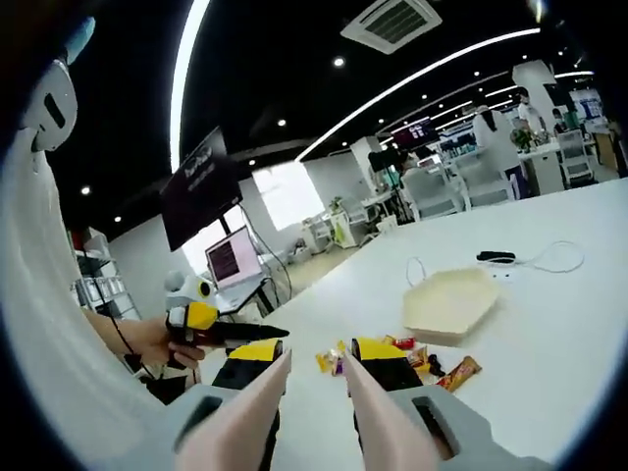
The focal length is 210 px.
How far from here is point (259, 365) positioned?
74 mm

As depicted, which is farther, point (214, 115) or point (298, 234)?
point (298, 234)

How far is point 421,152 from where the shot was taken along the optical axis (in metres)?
2.42

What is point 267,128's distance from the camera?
3522 millimetres

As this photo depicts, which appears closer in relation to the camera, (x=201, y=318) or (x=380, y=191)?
(x=201, y=318)

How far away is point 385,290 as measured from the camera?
55.4cm

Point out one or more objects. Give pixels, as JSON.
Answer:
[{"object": "thin cable", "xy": [549, 257]}]

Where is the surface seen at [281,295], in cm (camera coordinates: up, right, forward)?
(-73.9, -51.2, 281.0)

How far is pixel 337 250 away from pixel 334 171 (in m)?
2.61

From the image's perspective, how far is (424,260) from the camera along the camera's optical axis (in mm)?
606

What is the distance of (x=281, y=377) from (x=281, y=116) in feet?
13.50

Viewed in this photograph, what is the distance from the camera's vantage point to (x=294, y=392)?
1.044ft

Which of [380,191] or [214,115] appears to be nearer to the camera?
[214,115]

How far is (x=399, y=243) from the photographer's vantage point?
86.9 centimetres

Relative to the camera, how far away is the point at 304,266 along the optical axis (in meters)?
4.51

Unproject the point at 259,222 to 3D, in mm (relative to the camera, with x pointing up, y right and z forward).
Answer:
(522, -1460, 5049)

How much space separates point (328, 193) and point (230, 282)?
503.0 cm

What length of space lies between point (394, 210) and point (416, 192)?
2.25 metres
